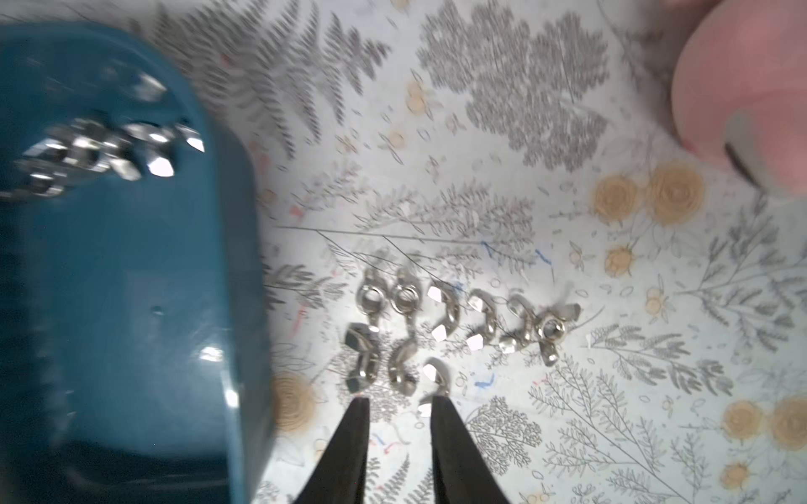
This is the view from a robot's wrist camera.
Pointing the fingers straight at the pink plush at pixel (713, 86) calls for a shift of 14.8 centimetres right and 9.3 centimetres up.
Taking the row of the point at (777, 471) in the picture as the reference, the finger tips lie above it.
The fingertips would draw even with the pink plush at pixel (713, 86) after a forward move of 9.1 centimetres.
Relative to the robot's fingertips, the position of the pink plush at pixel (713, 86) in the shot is higher.
